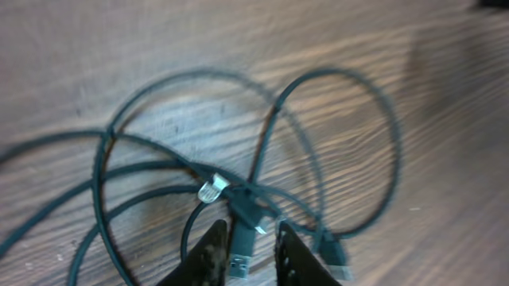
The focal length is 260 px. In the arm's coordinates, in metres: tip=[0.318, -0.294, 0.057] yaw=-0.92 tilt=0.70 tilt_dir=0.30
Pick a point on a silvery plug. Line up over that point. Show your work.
Silvery plug: pixel (211, 191)
Where the gripper would land: (224, 219)
Error right in the image ≈ -0.009 m
Error up in the image ≈ 0.016 m
Image right, in the arm's axes = (cos(yaw), sin(yaw)) = (cos(-0.92), sin(-0.92)) = (0.606, -0.796)
Image up, in the arm's axes = (-sin(yaw), cos(yaw)) = (0.796, 0.606)
Move = error right · image right + error up · image up = -0.009 · (0.606, -0.796) + 0.016 · (0.796, 0.606) = (0.007, 0.017) m
Target = tip + move = (0.318, -0.294) + (0.007, 0.017) = (0.325, -0.277) m
Length of the move = √(0.007² + 0.017²) = 0.018 m
Already lined up (within 0.02 m)? 0.018 < 0.02, so yes
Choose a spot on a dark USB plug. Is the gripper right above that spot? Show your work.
Dark USB plug: pixel (238, 256)
Where the gripper would land: (224, 219)
Error right in the image ≈ 0.007 m
Error up in the image ≈ -0.019 m
Image right, in the arm's axes = (cos(yaw), sin(yaw)) = (cos(-0.92), sin(-0.92)) = (0.606, -0.796)
Image up, in the arm's axes = (-sin(yaw), cos(yaw)) = (0.796, 0.606)
Move = error right · image right + error up · image up = 0.007 · (0.606, -0.796) + (-0.019) · (0.796, 0.606) = (-0.011, -0.017) m
Target = tip + move = (0.318, -0.294) + (-0.011, -0.017) = (0.307, -0.311) m
Length of the move = √((-0.011)² + (-0.017)²) = 0.02025 m
Lined up (within 0.02 m)? 0.02025 ≥ 0.02, so no
